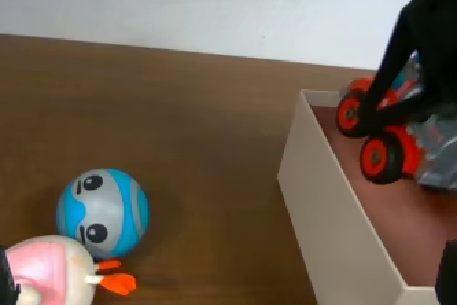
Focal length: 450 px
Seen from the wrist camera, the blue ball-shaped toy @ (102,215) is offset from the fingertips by 8 cm left.
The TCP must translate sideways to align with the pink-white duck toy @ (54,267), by 9 cm left.
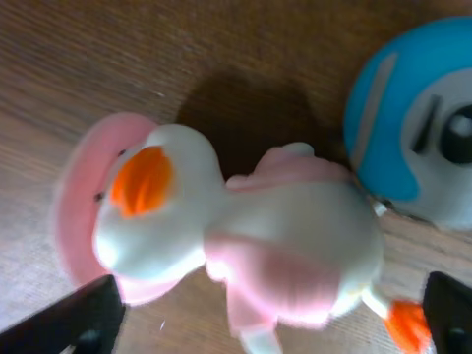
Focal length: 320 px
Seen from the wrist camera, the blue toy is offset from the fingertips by 4 cm right.
